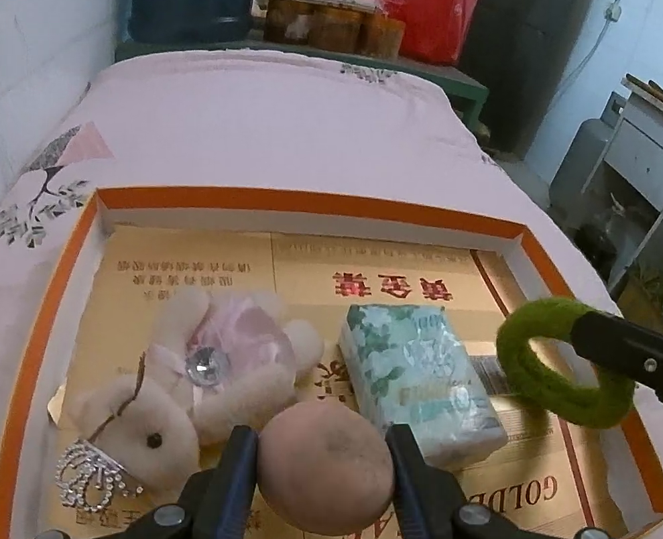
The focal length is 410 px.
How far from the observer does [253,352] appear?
148 millimetres

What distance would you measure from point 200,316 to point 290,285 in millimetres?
78

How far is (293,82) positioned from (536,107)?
1.999 meters

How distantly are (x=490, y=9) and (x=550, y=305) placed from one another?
76.68 inches

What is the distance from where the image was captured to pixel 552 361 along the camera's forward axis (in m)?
0.228

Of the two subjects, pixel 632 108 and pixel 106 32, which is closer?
pixel 106 32

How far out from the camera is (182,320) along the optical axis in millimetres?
155

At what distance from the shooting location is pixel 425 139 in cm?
47.3

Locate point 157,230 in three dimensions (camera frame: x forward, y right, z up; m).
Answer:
(0.238, -0.107, 0.026)

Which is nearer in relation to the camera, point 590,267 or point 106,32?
point 590,267

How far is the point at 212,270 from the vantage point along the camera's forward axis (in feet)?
0.740

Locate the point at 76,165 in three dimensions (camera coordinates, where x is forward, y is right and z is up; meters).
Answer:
(0.298, -0.217, 0.097)

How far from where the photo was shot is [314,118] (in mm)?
440

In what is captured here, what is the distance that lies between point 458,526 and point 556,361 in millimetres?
198

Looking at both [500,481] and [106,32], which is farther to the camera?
[106,32]

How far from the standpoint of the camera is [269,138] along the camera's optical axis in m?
0.382

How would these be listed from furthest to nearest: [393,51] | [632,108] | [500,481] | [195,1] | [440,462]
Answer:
[632,108], [393,51], [195,1], [500,481], [440,462]

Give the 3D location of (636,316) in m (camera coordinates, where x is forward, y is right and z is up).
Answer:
(1.023, 0.953, -0.108)

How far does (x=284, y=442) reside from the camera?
0.101 metres

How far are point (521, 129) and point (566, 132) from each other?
0.270 metres

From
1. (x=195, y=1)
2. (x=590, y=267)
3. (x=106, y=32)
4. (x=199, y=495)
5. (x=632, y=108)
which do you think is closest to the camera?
(x=199, y=495)

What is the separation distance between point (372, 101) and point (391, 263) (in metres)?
0.351

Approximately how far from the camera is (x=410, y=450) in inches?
3.95
